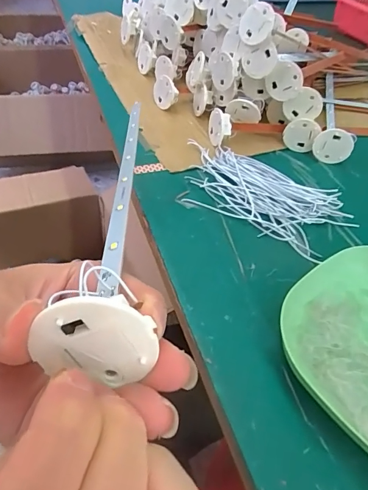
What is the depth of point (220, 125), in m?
0.410
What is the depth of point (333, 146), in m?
0.403
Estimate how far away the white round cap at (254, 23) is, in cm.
38.9
